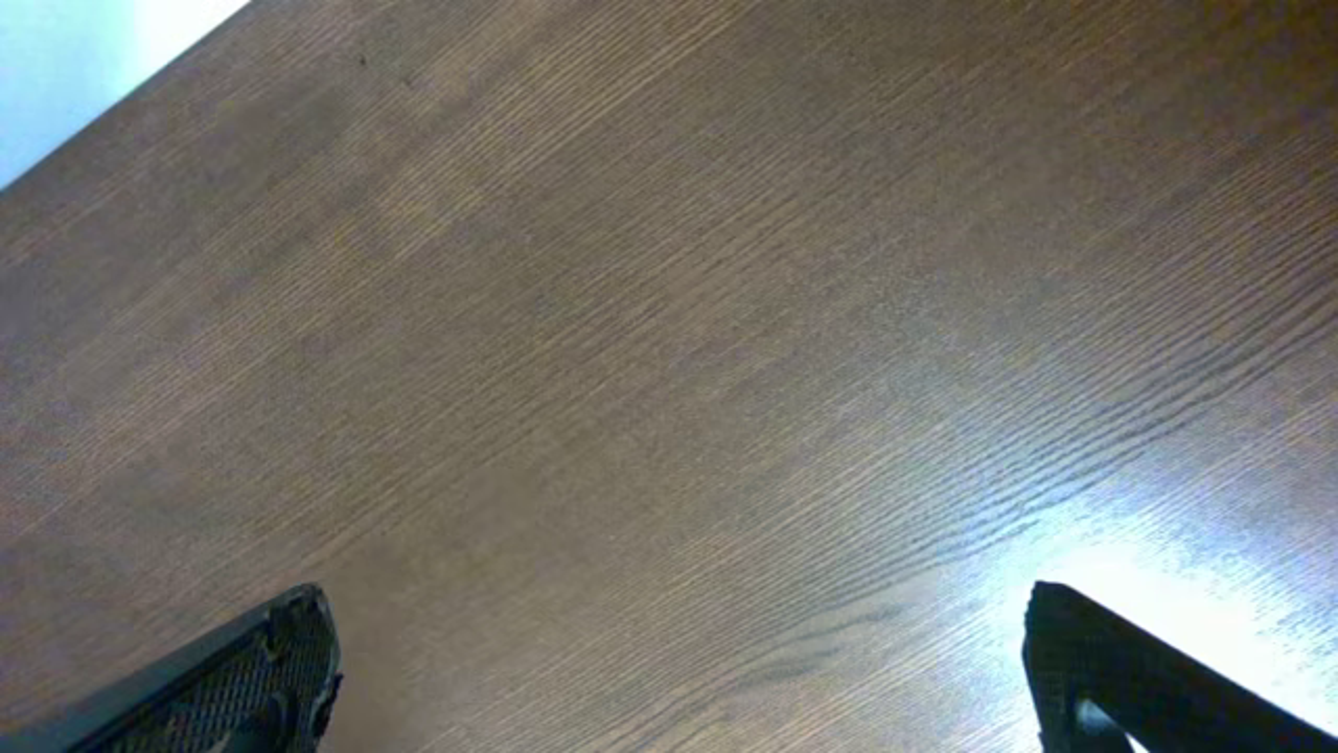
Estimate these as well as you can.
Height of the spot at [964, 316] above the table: 0.0 centimetres
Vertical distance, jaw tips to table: 22.9 centimetres
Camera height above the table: 32.2 centimetres
